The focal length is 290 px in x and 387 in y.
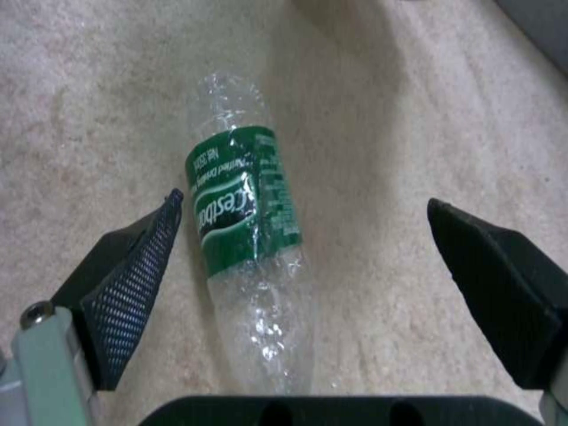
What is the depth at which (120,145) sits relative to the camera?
0.622 ft

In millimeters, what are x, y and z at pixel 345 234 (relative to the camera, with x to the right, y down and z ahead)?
(53, 14, 249)

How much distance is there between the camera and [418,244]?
11.25 inches

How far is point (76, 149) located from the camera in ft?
0.583

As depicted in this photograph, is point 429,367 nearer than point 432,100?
Yes

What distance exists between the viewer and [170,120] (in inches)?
8.24

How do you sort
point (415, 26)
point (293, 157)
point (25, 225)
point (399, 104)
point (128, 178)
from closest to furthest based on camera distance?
point (25, 225) < point (128, 178) < point (293, 157) < point (399, 104) < point (415, 26)

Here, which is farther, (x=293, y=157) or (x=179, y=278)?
(x=293, y=157)

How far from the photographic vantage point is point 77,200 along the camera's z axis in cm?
17.0

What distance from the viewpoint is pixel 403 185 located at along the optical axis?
0.985 ft

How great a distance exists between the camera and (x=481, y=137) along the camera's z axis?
40.2cm

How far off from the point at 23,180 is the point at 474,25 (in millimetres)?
640

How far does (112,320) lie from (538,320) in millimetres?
111

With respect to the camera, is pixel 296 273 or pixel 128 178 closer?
pixel 296 273

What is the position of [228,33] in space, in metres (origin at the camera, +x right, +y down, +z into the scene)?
(-0.050, -0.120, 0.255)

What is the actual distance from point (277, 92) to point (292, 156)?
0.050 m

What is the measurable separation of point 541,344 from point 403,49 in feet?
1.213

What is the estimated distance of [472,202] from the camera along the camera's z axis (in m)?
0.348

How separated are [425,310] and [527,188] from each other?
0.292 metres

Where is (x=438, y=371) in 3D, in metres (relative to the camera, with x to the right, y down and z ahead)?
(0.136, 0.105, 0.252)

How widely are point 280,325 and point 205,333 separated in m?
0.058

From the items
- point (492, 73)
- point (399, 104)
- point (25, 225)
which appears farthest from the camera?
point (492, 73)

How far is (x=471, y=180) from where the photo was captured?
0.360m
